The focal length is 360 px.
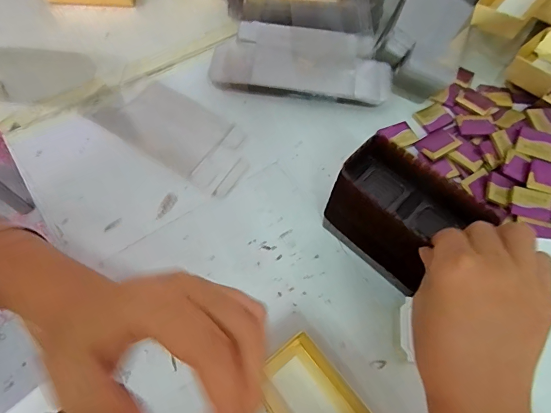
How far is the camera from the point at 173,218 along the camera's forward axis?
14.43 inches

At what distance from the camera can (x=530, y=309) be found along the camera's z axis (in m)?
0.191

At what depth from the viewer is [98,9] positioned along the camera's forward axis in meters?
0.490

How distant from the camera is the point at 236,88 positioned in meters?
0.418

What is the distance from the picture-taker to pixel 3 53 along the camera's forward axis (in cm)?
44.6

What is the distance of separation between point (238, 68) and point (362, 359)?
330 mm

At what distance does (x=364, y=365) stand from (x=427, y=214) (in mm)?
141

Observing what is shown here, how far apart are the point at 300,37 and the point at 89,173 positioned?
28.3 cm

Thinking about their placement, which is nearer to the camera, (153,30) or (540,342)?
(540,342)

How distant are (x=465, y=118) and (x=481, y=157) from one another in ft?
0.177

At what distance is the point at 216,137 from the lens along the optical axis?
0.406m

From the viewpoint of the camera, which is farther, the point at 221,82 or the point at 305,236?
the point at 221,82

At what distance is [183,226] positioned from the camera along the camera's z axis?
36.4 centimetres

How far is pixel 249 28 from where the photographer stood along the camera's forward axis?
428 mm

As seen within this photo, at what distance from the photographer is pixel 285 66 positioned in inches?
16.36

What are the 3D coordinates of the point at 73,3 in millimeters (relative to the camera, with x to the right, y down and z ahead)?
(-275, -277, 490)

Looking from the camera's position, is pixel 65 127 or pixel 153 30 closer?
pixel 65 127

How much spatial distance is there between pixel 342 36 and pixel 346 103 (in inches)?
3.33

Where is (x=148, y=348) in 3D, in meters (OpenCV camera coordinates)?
(-0.107, 0.120, 0.308)

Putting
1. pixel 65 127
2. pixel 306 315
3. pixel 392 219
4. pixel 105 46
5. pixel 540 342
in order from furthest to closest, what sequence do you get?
1. pixel 105 46
2. pixel 65 127
3. pixel 306 315
4. pixel 392 219
5. pixel 540 342

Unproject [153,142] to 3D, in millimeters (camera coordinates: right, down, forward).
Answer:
(-135, -71, 402)

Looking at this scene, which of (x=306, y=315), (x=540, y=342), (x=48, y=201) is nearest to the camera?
(x=540, y=342)
